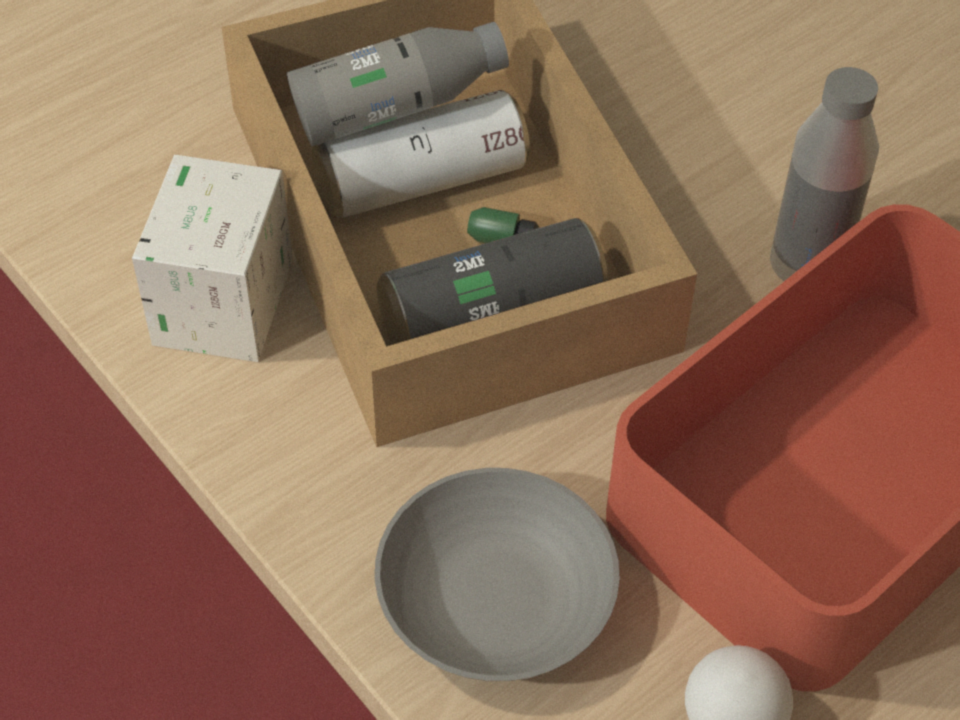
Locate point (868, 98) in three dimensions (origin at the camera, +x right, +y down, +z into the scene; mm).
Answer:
(220, -148, 982)

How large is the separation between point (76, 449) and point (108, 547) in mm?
143

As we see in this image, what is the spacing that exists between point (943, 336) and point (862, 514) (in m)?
0.146

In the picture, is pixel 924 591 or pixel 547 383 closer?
pixel 924 591

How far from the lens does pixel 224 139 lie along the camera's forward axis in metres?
1.171

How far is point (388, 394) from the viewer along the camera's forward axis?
98.4 cm

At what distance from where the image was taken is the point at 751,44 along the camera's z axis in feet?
4.046

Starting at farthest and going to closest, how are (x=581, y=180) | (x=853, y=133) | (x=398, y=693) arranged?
(x=581, y=180), (x=853, y=133), (x=398, y=693)

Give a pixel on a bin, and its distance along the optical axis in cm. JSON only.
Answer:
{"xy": [809, 453], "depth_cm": 101.7}

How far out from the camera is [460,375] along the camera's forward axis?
3.266ft

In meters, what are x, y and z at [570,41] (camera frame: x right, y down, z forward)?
(0.064, -0.227, 1.233)

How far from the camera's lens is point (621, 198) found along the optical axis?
1.053m

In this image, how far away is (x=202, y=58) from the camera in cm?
121.9

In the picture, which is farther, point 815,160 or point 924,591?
point 815,160

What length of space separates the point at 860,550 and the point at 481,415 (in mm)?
234

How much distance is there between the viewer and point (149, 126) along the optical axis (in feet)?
3.865

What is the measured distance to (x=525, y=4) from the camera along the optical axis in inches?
45.07

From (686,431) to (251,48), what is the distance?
37.6cm
